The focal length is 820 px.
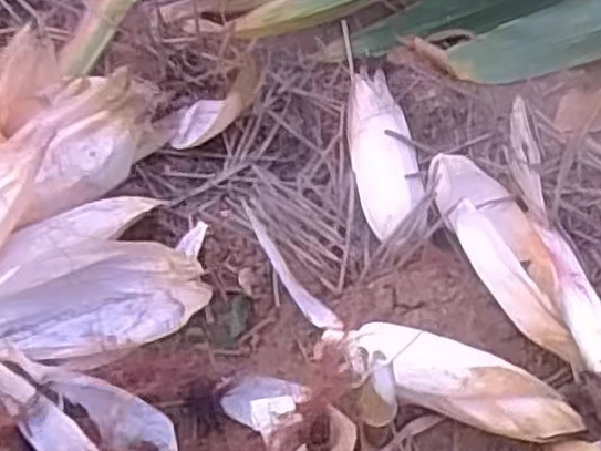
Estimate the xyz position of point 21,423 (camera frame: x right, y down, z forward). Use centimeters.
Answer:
(-23.5, 16.8, 73.7)

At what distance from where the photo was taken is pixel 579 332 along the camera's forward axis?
0.728 metres

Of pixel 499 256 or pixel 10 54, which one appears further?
pixel 10 54

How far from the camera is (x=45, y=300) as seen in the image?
31.99 inches

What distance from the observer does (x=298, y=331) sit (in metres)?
0.801

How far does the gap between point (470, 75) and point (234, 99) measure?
28.8 cm

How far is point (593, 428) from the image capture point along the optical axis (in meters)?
0.676

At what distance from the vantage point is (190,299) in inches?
31.57

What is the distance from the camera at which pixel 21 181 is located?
2.579 ft

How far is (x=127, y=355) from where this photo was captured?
0.782 meters

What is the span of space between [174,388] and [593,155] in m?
0.513

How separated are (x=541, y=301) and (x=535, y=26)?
0.402 meters

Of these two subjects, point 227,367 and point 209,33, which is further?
point 209,33

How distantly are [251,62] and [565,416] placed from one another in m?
0.481

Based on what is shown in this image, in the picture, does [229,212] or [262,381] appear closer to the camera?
[262,381]

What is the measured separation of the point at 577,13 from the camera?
96.4 cm

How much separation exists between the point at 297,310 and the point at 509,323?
0.675 ft

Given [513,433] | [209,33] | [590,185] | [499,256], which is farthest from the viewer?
[209,33]

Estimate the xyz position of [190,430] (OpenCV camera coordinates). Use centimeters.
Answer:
(-9.4, 17.9, 74.3)

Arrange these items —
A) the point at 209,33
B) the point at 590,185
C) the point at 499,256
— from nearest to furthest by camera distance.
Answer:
the point at 499,256, the point at 590,185, the point at 209,33

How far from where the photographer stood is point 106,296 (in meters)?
0.821

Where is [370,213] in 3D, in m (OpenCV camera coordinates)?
(0.070, -0.012, 0.825)

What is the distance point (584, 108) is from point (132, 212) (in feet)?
1.712
